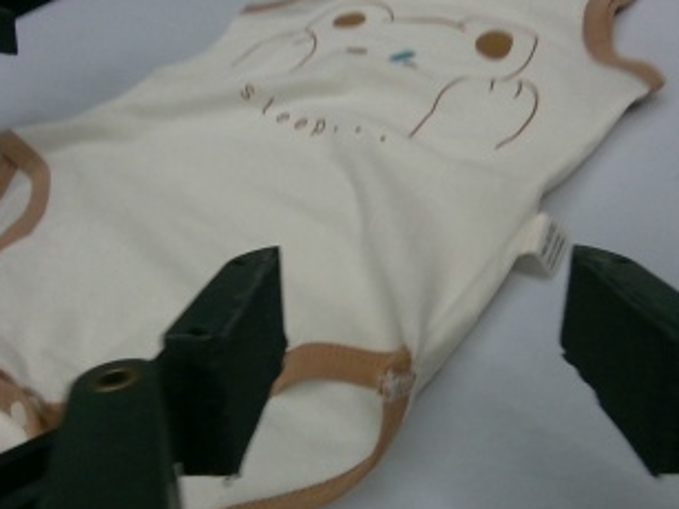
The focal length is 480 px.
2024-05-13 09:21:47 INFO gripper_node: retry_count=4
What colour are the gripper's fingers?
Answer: Dark, nearly black
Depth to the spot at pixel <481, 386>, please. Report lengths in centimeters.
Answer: 14.6
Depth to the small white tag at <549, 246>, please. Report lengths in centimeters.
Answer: 17.4
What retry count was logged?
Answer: 4
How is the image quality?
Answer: The image is somewhat soft and grainy, with fairly even, muted lighting.
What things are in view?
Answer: A sleeveless baby garment with a printed animal design lies on a pale surface, with dark gripper parts around the edges.
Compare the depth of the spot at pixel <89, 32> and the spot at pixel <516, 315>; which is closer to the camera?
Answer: spot at pixel <516, 315>
